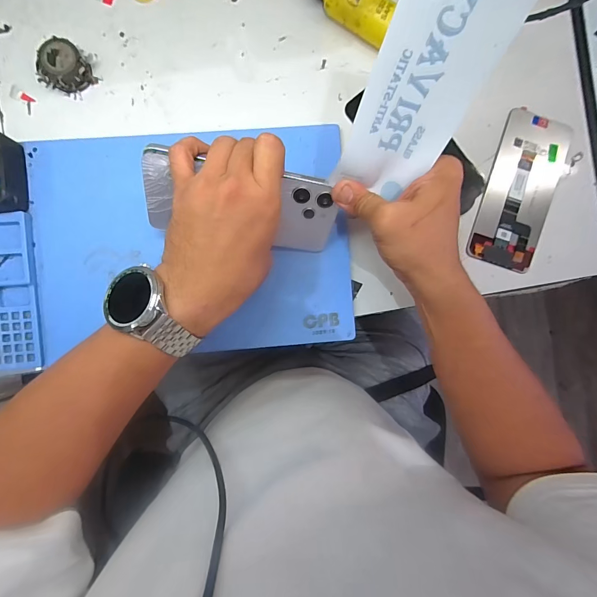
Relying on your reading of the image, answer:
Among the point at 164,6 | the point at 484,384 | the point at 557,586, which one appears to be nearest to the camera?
the point at 557,586

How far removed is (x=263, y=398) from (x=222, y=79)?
34.5 cm

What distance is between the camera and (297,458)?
300mm

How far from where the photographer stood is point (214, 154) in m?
0.262

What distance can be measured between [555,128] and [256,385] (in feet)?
1.445

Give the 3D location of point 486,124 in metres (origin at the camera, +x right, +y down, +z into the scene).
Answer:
(0.199, -0.184, 0.382)

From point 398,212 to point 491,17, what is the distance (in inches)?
4.62

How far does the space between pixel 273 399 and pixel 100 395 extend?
0.198 metres

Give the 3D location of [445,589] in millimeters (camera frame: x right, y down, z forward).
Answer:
(83, 166, 191)

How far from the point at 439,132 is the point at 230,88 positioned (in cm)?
22.4

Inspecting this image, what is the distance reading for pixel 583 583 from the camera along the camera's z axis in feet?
0.668

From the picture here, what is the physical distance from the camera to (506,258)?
370 mm

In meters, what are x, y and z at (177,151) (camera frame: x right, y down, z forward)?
(-0.091, -0.109, 0.258)

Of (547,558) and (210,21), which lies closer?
(547,558)

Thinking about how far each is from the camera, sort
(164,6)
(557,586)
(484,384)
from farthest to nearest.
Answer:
(164,6) > (484,384) > (557,586)

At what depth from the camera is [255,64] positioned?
36.4cm

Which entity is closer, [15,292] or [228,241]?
[228,241]

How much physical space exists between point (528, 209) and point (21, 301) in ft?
1.718

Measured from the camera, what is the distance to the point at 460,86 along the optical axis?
0.776 ft

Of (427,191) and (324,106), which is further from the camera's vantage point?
(324,106)

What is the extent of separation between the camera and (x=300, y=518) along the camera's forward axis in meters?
0.241

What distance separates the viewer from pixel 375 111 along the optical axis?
9.78 inches

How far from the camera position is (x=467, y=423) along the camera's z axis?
322 mm
